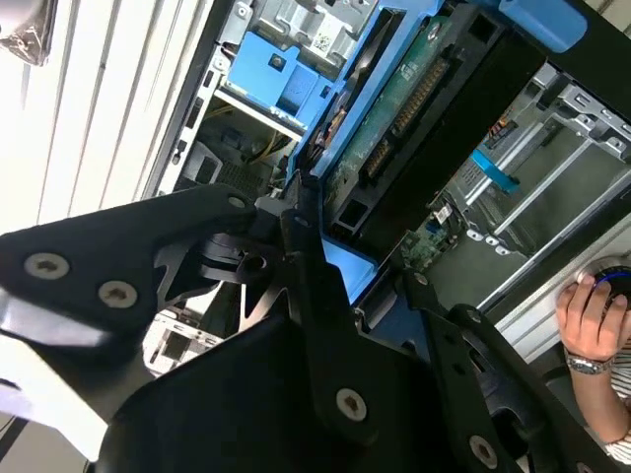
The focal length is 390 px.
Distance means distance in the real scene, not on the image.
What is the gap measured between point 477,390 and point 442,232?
45.7 centimetres

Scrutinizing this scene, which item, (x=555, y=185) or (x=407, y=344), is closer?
(x=407, y=344)

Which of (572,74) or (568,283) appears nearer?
(572,74)

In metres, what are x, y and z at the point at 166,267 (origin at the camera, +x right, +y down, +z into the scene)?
(-0.034, 0.008, 0.089)

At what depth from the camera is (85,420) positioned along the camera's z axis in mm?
61

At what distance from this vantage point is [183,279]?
0.326 feet

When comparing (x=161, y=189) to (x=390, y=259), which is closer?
(x=390, y=259)

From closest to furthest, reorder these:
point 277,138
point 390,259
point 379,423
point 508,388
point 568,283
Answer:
point 379,423, point 508,388, point 390,259, point 277,138, point 568,283

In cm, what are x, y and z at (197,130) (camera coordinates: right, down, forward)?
(-9.2, -8.2, 30.9)

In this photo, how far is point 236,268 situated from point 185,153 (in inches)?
9.43

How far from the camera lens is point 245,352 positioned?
0.072 m

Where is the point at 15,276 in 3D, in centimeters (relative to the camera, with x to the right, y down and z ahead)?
(-4.8, 0.7, 6.2)

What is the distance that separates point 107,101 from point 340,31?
33.7 centimetres

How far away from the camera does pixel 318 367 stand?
0.068 metres

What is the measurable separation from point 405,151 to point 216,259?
63 mm

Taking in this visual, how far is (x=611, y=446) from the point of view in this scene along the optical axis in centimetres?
76.2

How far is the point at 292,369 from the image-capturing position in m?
0.073

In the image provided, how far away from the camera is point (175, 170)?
328mm

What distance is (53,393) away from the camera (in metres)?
0.063

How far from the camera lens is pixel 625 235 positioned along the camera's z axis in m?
0.531

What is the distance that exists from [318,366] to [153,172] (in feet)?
0.981

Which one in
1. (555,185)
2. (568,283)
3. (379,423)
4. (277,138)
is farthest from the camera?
(568,283)

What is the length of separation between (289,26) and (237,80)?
0.052 meters
